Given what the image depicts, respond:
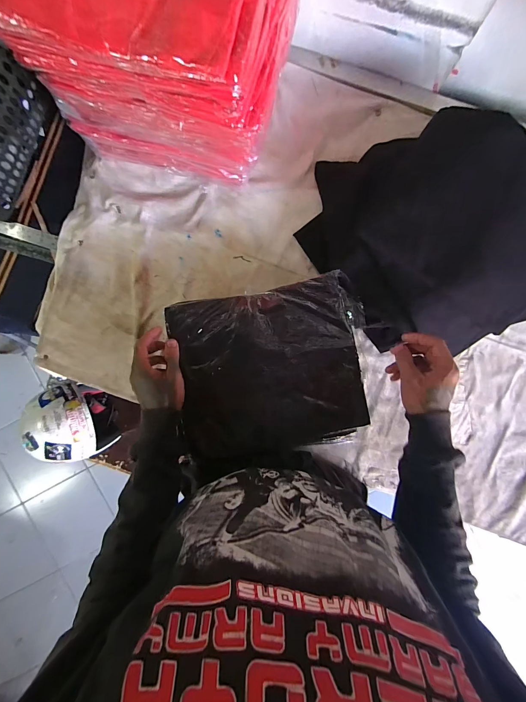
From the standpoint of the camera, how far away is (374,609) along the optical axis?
0.222 metres

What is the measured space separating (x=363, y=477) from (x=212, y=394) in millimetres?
341

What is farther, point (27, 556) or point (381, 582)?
point (27, 556)

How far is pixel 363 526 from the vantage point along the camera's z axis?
330 mm

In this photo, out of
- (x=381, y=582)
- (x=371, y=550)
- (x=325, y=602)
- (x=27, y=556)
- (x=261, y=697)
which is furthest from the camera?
(x=27, y=556)

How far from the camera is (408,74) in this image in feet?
1.679

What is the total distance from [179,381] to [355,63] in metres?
0.642

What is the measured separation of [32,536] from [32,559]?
0.114 meters

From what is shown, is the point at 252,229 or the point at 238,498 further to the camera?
the point at 252,229

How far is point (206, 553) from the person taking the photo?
0.259m

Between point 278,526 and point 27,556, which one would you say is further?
point 27,556

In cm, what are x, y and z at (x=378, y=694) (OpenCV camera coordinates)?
(7.0, 20.6, 17.1)

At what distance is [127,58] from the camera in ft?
1.112

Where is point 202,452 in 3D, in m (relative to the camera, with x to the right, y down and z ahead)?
(-0.100, 0.169, 0.477)

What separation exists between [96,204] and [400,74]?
1.994 ft

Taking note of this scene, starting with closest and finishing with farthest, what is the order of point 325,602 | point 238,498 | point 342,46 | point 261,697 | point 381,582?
1. point 261,697
2. point 325,602
3. point 381,582
4. point 238,498
5. point 342,46

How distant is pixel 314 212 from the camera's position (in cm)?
54.8

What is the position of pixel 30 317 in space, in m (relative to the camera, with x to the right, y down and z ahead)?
(-0.478, -0.069, 0.598)

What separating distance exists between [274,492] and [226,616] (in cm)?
16.8

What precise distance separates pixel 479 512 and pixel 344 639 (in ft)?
1.649

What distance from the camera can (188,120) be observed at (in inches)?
15.56

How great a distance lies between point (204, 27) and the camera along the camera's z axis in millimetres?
315

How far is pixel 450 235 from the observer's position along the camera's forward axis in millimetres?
441
